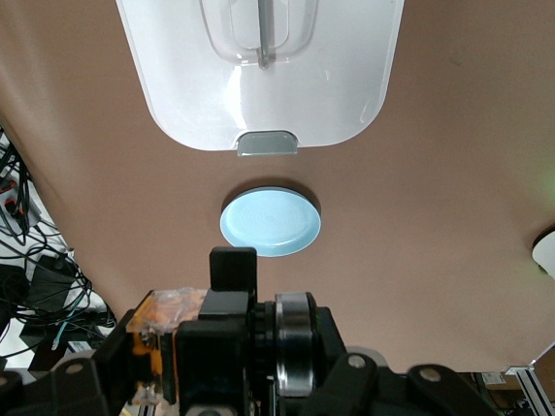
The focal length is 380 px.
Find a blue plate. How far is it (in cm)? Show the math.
Location: (273, 219)
Edges: (220, 222), (320, 222)
Span in the image = 320 - 220 = 100 px
Actual span ≈ 18.7 cm
Distance = focal length * actual span / span in the image = 380 * 18.7 / 100 = 71.1 cm
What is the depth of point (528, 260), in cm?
79.0
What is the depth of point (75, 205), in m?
0.699
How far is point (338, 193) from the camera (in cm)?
66.5
